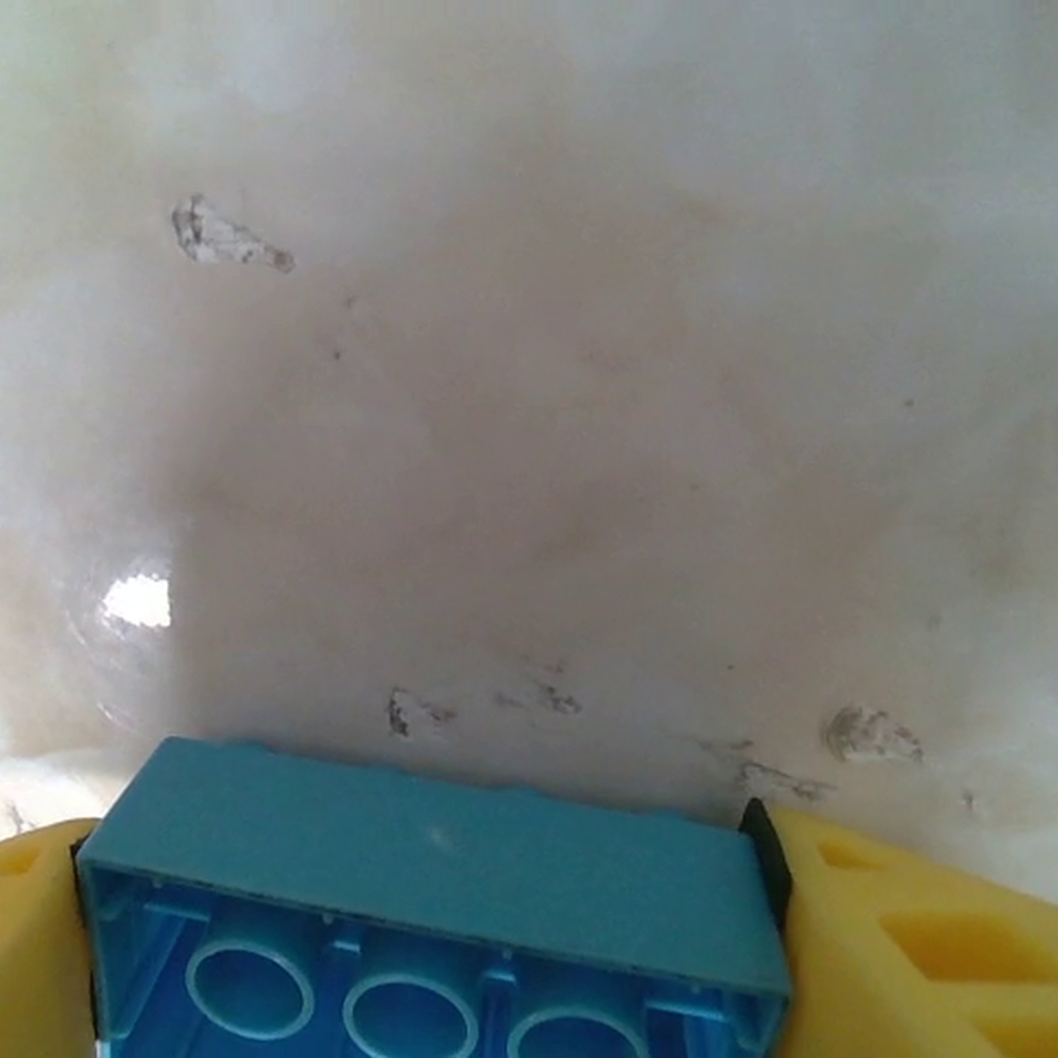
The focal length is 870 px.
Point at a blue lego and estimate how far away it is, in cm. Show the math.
Position in the image: (289, 904)
Opposite edges: (84, 898), (765, 898)
Size in the image = 765 - 84 = 681 px
Real size ≈ 6.6 cm
Distance = focal length · real size / size in the image = 870 · 6.6 / 681 = 8.4 cm
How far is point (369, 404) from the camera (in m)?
0.084
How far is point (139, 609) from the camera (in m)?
0.097
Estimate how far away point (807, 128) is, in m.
0.070
